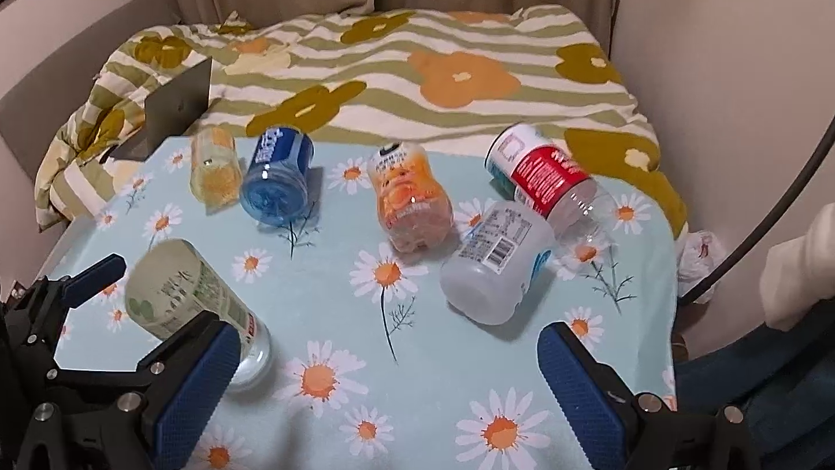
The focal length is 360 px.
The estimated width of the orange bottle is 5.3 centimetres.
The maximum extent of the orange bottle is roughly 9.6 centimetres.
